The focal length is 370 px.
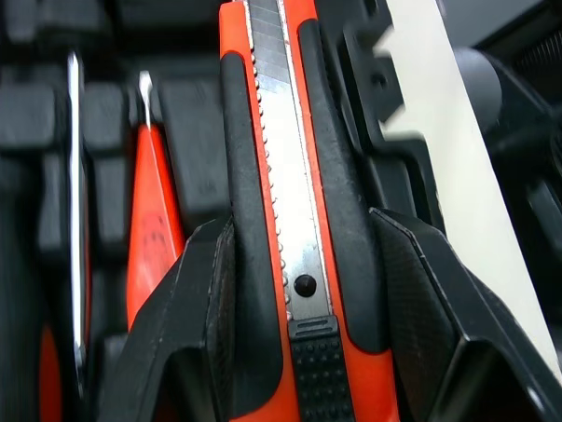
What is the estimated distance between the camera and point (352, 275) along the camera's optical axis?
8.5cm

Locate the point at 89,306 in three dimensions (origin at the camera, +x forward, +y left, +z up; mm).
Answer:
(95, 50, -25)

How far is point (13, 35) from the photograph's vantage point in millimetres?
108

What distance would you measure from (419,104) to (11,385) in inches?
5.35

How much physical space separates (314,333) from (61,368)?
2.49 inches

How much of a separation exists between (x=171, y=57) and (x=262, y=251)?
0.081 m

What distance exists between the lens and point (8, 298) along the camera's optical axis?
0.083 meters

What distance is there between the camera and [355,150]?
0.114 meters

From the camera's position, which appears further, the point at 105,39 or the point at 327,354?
the point at 105,39

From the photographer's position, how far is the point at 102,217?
0.100 m

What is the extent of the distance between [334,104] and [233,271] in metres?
0.052

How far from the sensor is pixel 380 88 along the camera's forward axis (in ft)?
0.389

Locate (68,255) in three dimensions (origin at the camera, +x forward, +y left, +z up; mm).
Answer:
(96, 56, -12)

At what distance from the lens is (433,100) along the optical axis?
0.409 ft

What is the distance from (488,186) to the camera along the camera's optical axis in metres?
0.122

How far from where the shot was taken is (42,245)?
9.4 cm

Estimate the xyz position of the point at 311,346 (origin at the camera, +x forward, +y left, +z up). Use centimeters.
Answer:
(8.1, -0.7, -3.0)

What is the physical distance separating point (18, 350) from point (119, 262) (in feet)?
0.097

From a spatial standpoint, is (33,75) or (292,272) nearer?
(292,272)

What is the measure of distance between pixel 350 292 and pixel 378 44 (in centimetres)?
8.7
